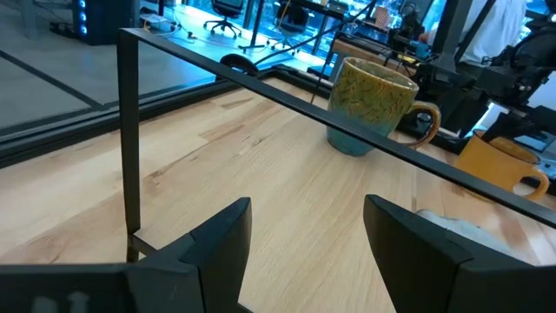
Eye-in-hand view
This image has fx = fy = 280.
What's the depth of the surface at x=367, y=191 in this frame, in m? 0.409 m
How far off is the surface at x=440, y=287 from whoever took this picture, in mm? 63 mm
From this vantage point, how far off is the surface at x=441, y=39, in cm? 60.2 cm
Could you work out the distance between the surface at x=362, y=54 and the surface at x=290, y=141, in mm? 1758 mm
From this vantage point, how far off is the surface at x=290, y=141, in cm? 47.4 cm
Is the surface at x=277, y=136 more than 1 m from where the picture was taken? no
